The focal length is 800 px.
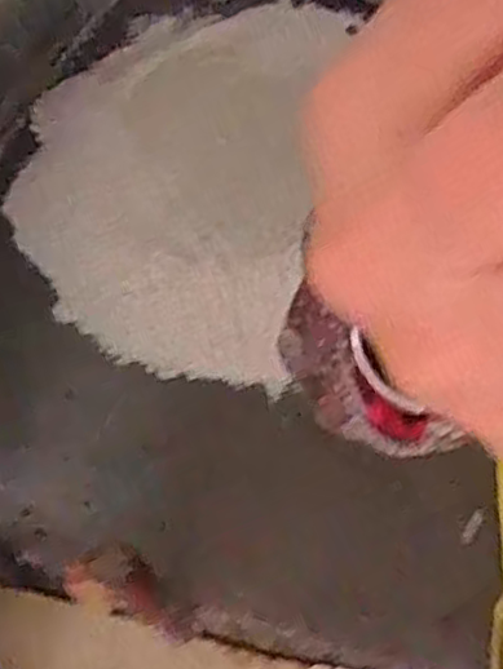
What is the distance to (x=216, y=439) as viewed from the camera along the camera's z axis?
2.148ft

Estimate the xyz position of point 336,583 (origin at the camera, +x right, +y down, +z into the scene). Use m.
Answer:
(0.060, 0.174, 0.576)

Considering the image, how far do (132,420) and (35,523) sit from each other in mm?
114

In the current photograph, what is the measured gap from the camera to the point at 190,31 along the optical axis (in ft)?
3.434

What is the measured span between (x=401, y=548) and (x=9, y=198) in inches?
19.55

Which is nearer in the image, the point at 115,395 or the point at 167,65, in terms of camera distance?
the point at 115,395

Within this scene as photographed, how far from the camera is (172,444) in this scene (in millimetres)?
650

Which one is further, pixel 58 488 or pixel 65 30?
pixel 65 30

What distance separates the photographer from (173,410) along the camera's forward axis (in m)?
0.668

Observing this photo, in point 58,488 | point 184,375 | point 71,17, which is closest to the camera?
point 58,488

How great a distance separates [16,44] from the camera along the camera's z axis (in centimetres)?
89.1

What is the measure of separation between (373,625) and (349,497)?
96mm

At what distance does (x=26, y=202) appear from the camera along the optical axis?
78.3cm

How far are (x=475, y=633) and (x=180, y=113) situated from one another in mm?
622

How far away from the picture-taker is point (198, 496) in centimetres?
62.5

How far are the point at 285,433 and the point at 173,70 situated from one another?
1.738 feet

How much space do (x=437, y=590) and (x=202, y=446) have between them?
208 millimetres

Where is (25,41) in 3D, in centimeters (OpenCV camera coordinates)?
(-25.8, -33.4, 89.7)

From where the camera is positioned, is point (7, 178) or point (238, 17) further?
point (238, 17)

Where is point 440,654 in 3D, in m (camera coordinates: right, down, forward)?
(0.124, 0.210, 0.543)

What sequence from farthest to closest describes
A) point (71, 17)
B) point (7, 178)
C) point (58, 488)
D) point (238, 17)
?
1. point (238, 17)
2. point (71, 17)
3. point (7, 178)
4. point (58, 488)

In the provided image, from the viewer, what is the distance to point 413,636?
549 millimetres

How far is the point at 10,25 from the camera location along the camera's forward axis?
867mm
